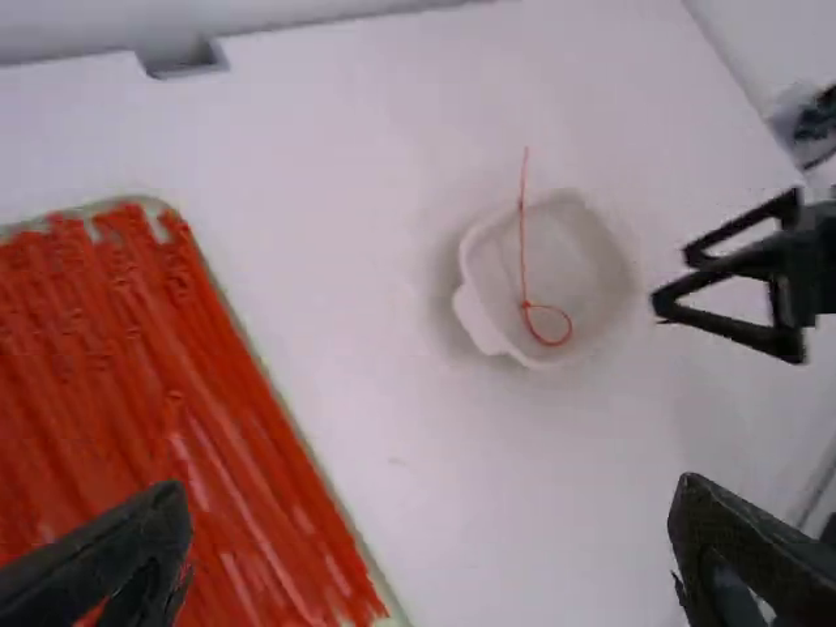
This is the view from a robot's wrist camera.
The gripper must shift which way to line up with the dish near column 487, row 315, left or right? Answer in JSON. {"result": "right"}
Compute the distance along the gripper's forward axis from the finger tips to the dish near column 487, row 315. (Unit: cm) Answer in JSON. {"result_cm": 29.3}
